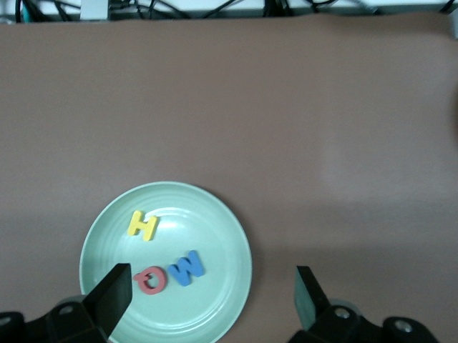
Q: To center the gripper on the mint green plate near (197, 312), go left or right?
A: left
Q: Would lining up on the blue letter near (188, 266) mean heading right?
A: no
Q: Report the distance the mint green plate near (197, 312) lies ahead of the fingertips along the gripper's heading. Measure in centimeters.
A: 15.5 centimeters
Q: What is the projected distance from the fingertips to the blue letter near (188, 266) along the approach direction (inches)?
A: 6.4 inches
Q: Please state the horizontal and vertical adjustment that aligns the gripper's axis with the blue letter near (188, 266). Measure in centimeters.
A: 4.1 centimeters to the left and 6.3 centimeters down
